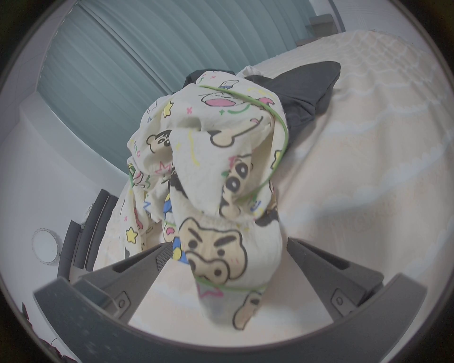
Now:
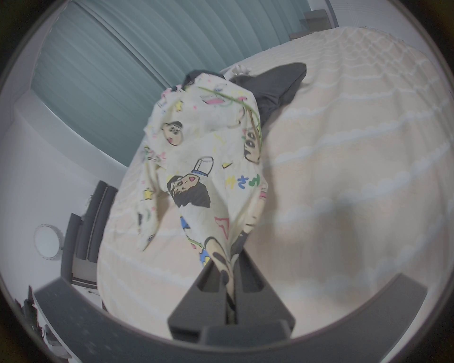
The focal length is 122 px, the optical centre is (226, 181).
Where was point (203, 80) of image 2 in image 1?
[205, 78]
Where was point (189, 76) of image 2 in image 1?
[191, 78]
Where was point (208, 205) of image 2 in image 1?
moved
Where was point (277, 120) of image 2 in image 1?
[315, 138]
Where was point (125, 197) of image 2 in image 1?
[118, 217]
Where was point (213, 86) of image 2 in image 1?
[218, 83]
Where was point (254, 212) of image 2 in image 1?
moved
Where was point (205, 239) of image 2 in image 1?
moved
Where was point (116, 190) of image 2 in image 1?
[118, 200]
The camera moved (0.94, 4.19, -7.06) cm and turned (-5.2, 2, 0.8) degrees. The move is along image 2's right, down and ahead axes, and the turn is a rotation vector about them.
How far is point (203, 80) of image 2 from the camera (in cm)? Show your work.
In image 1: (205, 78)
Lens distortion: too large to triangulate
Depth: about 19.6 cm
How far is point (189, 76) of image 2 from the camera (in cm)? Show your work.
In image 1: (191, 78)
Lens distortion: too large to triangulate
Depth: about 25.3 cm
